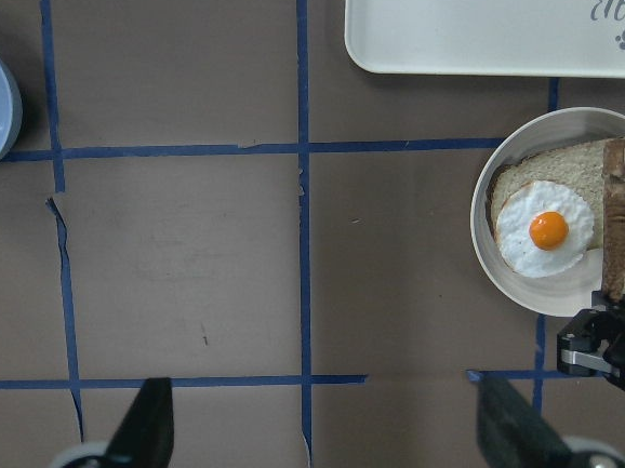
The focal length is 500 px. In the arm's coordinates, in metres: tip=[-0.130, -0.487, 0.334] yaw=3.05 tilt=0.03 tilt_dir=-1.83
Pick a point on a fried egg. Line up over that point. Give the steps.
Fried egg: at (544, 227)
Spot straight below the gripper: (295, 238)
Gap right in the picture ≈ 0.229 m
Gap up in the picture ≈ 0.012 m
Picture right, in the arm's axes = (cos(yaw), sin(yaw)) = (cos(3.05), sin(3.05)) = (-0.996, 0.091)
Picture up, in the arm's axes = (-sin(yaw), cos(yaw)) = (-0.091, -0.996)
Move = gap right × picture right + gap up × picture up = 0.229 × (-0.996, 0.091) + 0.012 × (-0.091, -0.996) = (-0.229, 0.009) m
Goal = tip + move = (-0.130, -0.487) + (-0.229, 0.009) = (-0.359, -0.478) m
Distance to move = √((-0.229)² + 0.009²) = 0.229 m
Lined up already (within 0.02 m)? 0.229 ≥ 0.02, so no
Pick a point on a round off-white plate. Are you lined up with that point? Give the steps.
Round off-white plate: at (561, 294)
Spot straight below the gripper: (295, 238)
Gap right in the picture ≈ 0.261 m
Gap up in the picture ≈ -0.058 m
Picture right, in the arm's axes = (cos(yaw), sin(yaw)) = (cos(3.05), sin(3.05)) = (-0.996, 0.091)
Picture up, in the arm's axes = (-sin(yaw), cos(yaw)) = (-0.091, -0.996)
Move = gap right × picture right + gap up × picture up = 0.261 × (-0.996, 0.091) + (-0.058) × (-0.091, -0.996) = (-0.255, 0.082) m
Goal = tip + move = (-0.130, -0.487) + (-0.255, 0.082) = (-0.385, -0.405) m
Distance to move = √((-0.255)² + 0.082²) = 0.268 m
Lined up (within 0.02 m)? 0.268 ≥ 0.02, so no
